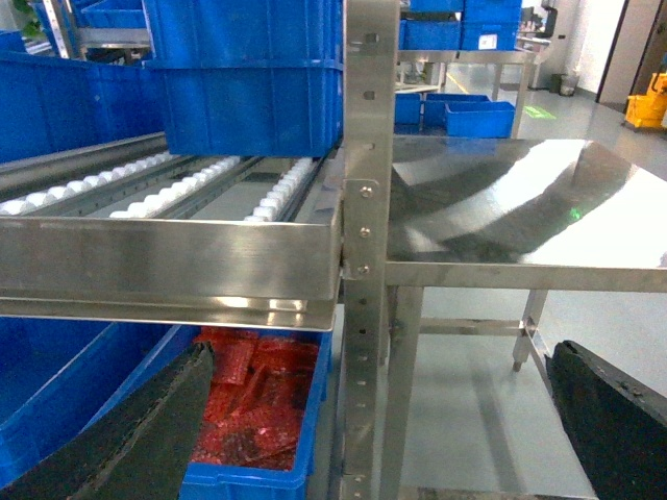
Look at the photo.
How far is the rack post at [366, 260] from the end of the gripper fingers? Roughly is fine. Don't use digits. -> Forty centimetres.
